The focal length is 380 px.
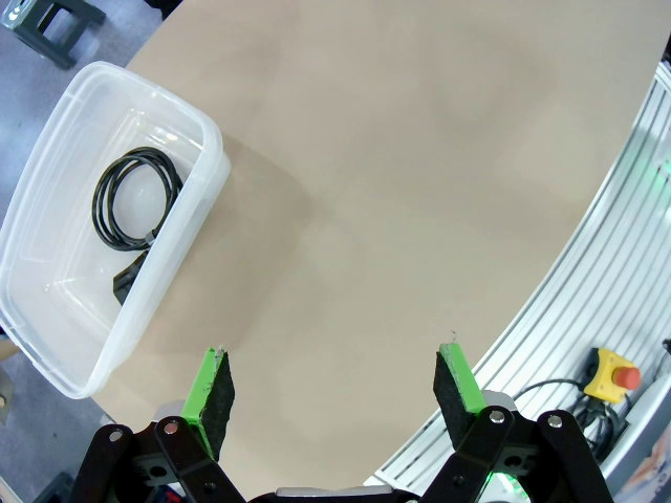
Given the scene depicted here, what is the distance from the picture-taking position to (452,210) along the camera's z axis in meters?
0.410

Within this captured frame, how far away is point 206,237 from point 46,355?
24.7 centimetres

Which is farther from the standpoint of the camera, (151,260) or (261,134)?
(261,134)

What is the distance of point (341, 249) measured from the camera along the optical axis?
418mm

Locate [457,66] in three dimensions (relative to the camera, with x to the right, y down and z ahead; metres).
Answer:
(0.149, -0.232, 0.404)

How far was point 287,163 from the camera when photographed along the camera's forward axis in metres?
0.419

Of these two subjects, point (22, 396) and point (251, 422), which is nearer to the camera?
point (251, 422)

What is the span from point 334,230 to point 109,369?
29.0 cm

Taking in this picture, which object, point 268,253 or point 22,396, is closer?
point 268,253

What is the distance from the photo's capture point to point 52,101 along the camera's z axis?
1358 millimetres

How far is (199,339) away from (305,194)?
0.213m

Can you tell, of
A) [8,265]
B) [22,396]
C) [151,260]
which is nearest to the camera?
[151,260]

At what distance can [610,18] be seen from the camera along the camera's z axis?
15.12 inches

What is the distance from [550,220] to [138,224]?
1.634 ft

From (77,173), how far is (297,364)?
363 millimetres

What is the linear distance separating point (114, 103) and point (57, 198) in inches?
5.49

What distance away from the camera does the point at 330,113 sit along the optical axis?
16.31 inches

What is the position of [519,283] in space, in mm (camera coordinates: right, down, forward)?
(217, 30, 408)

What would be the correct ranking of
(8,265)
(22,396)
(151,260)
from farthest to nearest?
(22,396) > (8,265) > (151,260)

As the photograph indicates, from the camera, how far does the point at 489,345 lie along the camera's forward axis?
0.413 meters

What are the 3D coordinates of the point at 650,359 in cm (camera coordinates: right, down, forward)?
(62.4, 20.1, 54.2)

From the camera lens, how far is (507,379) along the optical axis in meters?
0.559

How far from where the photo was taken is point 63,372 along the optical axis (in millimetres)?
338
